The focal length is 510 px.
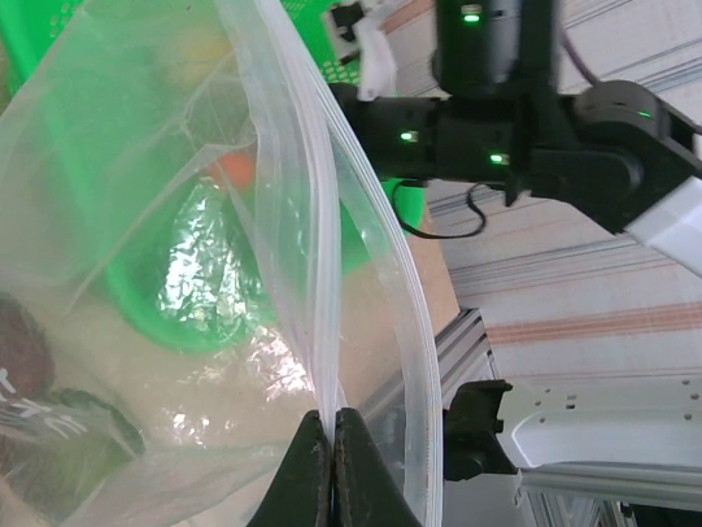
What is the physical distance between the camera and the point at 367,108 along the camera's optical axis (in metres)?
0.345

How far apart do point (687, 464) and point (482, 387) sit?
18.0cm

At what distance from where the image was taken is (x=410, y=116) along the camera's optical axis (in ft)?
1.098

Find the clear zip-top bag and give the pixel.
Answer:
(134, 313)

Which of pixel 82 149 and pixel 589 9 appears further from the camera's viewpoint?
pixel 589 9

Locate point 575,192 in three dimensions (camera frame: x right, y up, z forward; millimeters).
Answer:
(134, 43, 310)

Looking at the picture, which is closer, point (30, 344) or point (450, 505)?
point (30, 344)

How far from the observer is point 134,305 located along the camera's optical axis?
0.280 m

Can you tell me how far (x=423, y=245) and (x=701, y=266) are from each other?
439 millimetres

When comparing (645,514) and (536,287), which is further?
(645,514)

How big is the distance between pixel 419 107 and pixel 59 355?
0.913 feet

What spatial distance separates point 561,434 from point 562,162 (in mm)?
270

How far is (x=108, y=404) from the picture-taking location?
1.010 ft

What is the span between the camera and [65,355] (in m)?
0.303

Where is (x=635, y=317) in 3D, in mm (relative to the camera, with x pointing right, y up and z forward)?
(393, -75, 719)

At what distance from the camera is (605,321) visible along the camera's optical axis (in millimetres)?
741

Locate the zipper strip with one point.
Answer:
(325, 196)

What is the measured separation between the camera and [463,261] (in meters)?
0.829

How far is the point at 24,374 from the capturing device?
11.38 inches
